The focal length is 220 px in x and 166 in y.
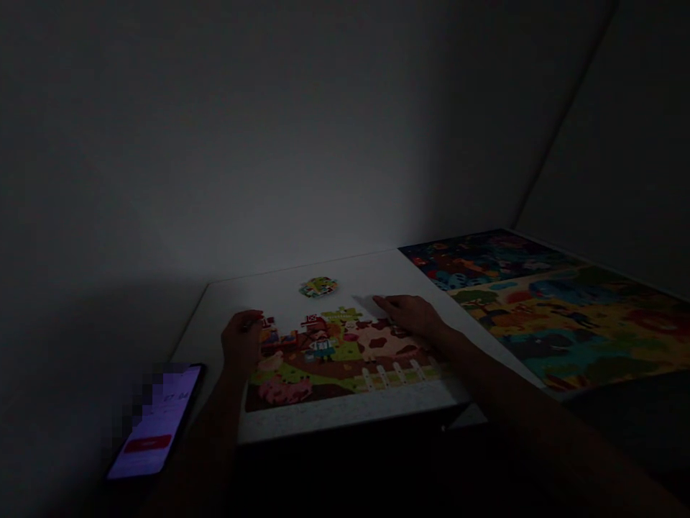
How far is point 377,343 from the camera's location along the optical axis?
39.2cm

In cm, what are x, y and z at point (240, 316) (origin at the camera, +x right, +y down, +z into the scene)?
(-18.4, 13.3, 37.2)

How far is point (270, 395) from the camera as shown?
323 mm

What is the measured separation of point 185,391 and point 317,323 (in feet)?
0.832

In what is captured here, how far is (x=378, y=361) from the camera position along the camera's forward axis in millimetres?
360

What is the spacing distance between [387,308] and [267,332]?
22.9 centimetres

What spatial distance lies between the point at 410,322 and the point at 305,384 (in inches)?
8.31

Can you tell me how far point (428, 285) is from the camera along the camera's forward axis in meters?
0.517

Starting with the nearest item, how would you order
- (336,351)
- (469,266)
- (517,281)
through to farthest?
(336,351) < (517,281) < (469,266)

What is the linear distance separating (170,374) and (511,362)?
53.5cm

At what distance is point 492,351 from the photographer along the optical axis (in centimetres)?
36.6

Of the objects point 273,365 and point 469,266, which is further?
point 469,266

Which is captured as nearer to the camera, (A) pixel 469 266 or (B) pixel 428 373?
(B) pixel 428 373

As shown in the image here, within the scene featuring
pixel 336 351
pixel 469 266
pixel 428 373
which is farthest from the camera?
pixel 469 266

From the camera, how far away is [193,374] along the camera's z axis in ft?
1.146

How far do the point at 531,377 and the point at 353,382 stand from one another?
23.7cm

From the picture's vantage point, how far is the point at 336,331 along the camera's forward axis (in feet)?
1.380

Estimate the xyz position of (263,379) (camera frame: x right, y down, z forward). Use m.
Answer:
(-0.132, 0.257, 0.344)

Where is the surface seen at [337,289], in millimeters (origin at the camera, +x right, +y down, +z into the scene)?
(-18, 96, 528)

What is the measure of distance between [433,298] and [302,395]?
0.330 metres

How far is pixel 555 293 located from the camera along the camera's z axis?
47.0 cm

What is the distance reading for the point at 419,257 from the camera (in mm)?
628

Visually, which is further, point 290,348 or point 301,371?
point 290,348
